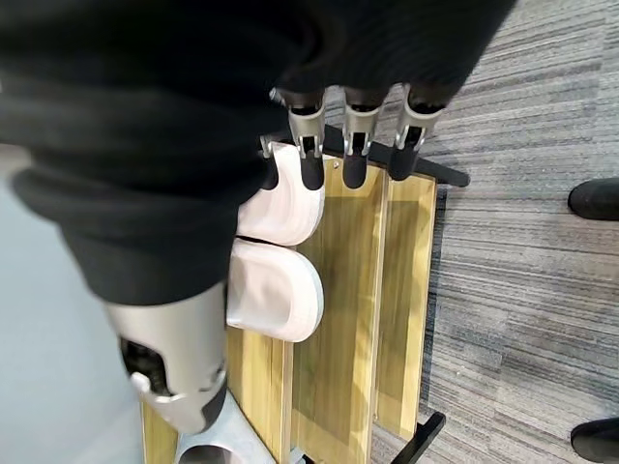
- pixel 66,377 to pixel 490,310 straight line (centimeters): 68.9
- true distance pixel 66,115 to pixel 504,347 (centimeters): 70.1
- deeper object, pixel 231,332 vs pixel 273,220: pixel 231,332
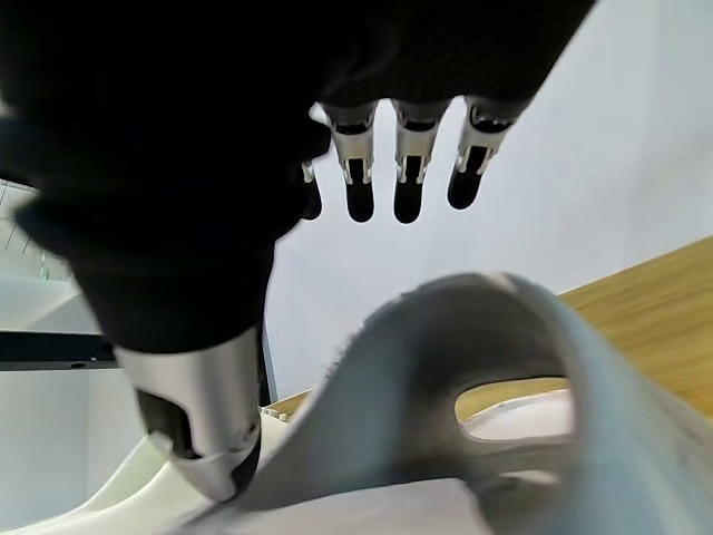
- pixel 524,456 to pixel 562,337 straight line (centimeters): 3.7
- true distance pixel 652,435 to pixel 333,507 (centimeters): 6.8
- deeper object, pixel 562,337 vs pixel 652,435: pixel 562,337
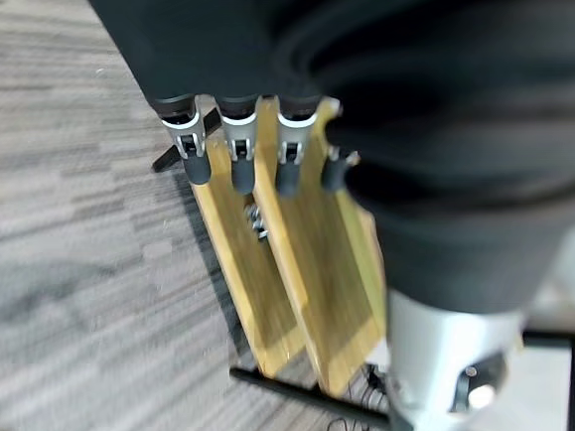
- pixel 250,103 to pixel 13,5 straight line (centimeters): 72.6
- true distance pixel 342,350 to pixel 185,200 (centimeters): 47.7
